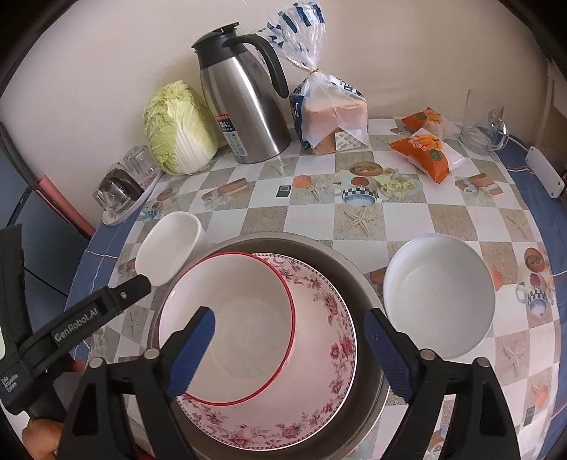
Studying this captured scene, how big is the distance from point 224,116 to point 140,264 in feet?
0.917

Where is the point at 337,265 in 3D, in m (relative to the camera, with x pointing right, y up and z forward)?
(0.042, -0.014, 0.179)

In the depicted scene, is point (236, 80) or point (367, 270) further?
point (236, 80)

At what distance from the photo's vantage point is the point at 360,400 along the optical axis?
12.0cm

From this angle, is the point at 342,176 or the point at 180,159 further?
the point at 180,159

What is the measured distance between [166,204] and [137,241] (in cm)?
10.4

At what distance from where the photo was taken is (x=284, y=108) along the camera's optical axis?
1.247 feet

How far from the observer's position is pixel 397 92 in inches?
13.07

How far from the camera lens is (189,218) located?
0.890ft

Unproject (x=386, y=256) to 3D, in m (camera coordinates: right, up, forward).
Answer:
(0.114, -0.008, 0.234)

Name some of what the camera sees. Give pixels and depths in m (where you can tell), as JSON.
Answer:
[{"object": "glass jug", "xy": [482, 120]}, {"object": "metal basin", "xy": [354, 276], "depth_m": 0.169}, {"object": "floral bowl", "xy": [319, 371], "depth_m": 0.163}, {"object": "round white bowl", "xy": [439, 297], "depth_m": 0.180}, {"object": "red-rimmed white bowl", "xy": [230, 318], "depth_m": 0.213}, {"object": "steel jug", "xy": [245, 105], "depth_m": 0.306}]

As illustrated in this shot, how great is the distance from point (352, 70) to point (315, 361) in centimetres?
49.6

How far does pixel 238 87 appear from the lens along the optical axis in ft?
0.924

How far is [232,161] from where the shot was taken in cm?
43.1

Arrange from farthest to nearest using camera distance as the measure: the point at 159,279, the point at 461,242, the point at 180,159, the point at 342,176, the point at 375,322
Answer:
the point at 180,159 > the point at 342,176 > the point at 159,279 > the point at 461,242 > the point at 375,322

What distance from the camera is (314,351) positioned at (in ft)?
0.571

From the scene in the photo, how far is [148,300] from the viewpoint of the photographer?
29.4cm

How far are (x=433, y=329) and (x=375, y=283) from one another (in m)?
0.084
